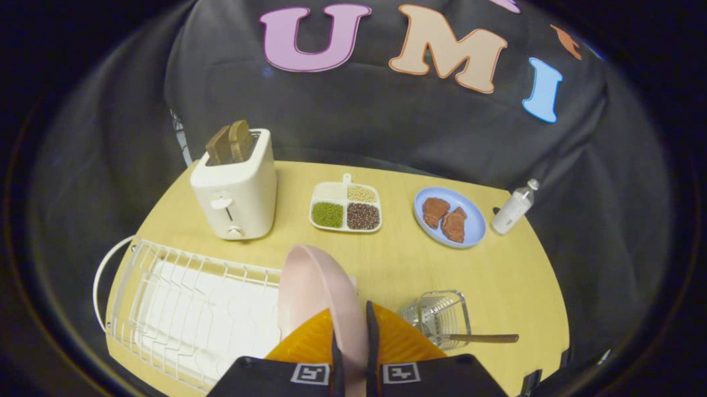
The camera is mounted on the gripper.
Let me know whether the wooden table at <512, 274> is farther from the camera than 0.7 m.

No

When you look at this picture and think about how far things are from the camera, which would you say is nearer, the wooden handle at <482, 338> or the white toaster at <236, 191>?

The wooden handle

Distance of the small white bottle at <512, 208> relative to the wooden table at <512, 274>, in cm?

18.6 cm

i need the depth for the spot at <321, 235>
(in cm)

42.6 cm

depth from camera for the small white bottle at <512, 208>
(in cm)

43.6 cm

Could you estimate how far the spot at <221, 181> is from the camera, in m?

0.295 m

